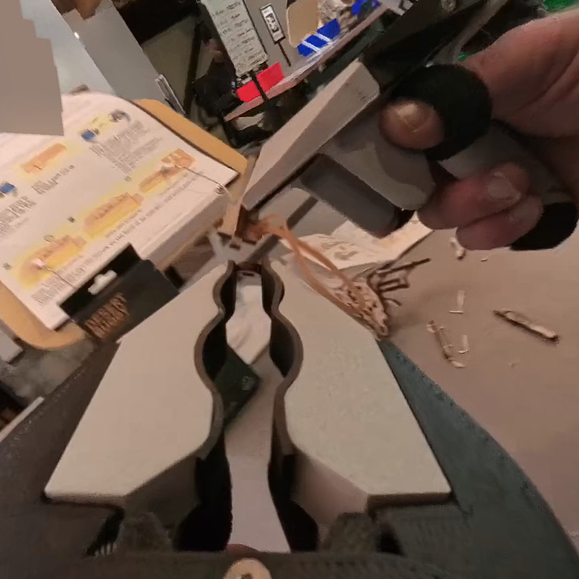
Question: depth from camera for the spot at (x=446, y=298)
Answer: 41.5 cm

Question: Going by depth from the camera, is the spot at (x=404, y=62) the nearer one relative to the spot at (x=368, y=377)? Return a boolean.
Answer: false

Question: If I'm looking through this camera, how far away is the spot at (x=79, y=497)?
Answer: 5.8 cm

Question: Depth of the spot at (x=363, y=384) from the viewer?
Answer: 8.4 cm

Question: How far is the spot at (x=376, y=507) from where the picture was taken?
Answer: 6.2 cm

